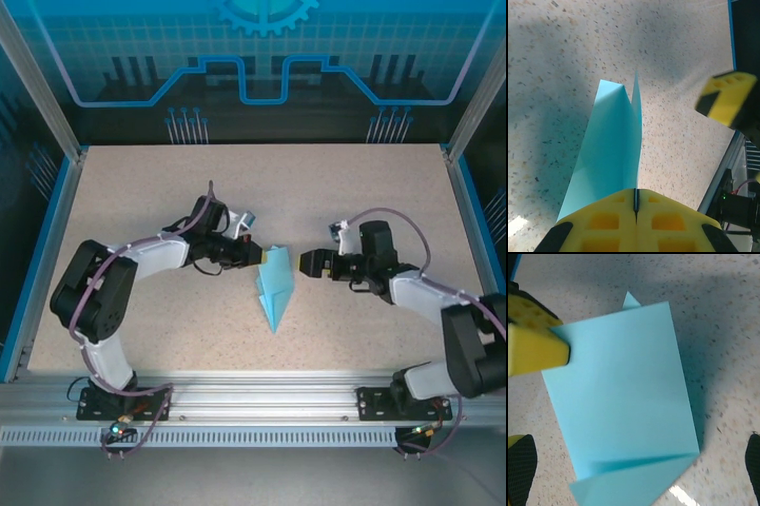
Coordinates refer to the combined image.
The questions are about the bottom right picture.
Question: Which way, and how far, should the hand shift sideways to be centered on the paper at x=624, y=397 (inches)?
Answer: left: 0.4

